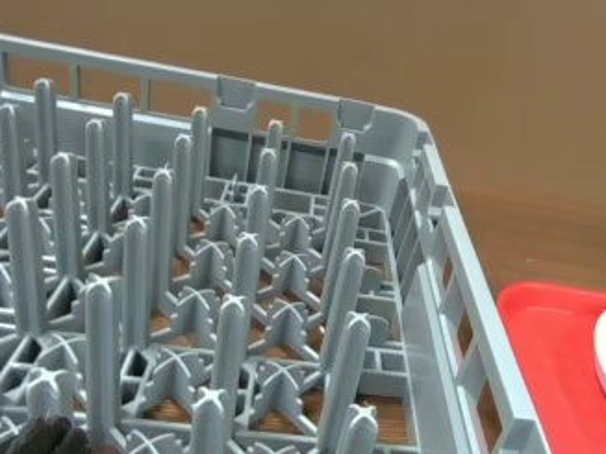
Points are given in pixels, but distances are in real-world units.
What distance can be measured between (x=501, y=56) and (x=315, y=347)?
0.356 metres

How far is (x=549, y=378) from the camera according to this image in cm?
37.0

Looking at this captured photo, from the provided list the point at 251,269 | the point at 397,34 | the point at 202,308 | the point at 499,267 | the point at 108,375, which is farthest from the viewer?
the point at 397,34

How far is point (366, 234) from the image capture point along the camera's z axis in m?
0.453

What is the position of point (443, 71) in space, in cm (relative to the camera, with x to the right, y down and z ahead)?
(13.7, -15.1, 57.3)

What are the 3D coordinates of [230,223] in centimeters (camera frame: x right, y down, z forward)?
(-4.8, -0.2, 42.5)

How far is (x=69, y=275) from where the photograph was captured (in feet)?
1.173

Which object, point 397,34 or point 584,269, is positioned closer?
point 584,269

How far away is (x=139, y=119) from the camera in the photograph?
47.7 cm

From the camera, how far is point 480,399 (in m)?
0.288

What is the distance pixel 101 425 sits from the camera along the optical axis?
280 millimetres

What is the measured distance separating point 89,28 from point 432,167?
1.223 ft

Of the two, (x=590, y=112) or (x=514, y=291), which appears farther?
(x=590, y=112)

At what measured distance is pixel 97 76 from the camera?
47.8 cm

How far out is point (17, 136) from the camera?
1.380 ft

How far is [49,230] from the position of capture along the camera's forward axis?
1.268 ft

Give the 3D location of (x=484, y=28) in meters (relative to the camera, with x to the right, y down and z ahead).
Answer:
(0.171, -0.186, 0.550)

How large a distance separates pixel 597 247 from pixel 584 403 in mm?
239

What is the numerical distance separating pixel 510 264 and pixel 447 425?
0.876 feet

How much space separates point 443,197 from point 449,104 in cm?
26.4

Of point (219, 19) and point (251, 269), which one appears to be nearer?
point (251, 269)

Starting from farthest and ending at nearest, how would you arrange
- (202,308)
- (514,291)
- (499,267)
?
(499,267) → (514,291) → (202,308)

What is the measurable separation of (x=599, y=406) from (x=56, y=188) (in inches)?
13.46
